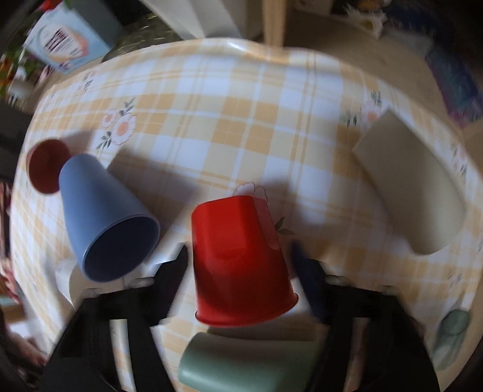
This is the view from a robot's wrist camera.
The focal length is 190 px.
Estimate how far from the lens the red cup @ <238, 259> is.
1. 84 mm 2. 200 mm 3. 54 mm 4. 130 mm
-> 1
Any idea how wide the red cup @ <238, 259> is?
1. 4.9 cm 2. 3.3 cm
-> 1
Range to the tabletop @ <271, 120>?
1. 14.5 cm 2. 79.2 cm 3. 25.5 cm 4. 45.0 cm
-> 1
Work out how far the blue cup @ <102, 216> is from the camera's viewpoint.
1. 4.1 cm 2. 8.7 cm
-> 2
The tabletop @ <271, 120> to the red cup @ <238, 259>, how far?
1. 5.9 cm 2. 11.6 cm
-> 2
